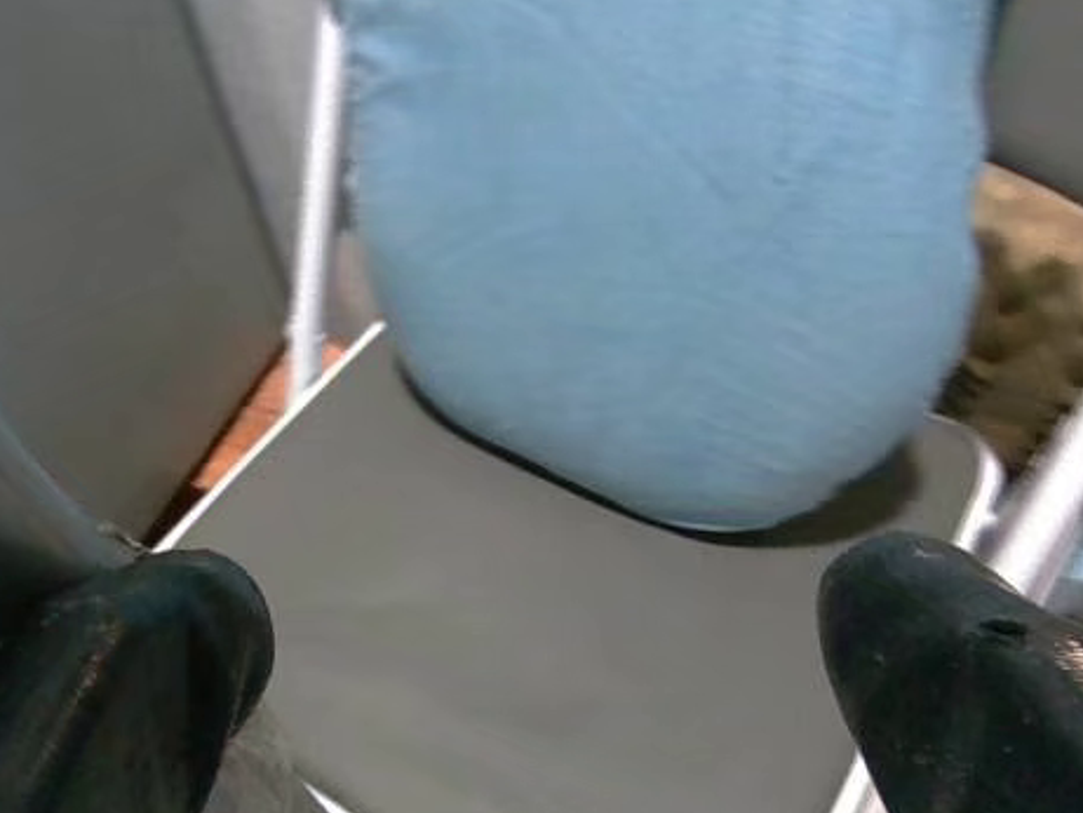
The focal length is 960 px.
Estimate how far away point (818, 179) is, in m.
0.340
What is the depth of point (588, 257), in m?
0.412
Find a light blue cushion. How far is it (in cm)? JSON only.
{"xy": [663, 203], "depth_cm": 37.7}
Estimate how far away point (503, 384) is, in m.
0.485
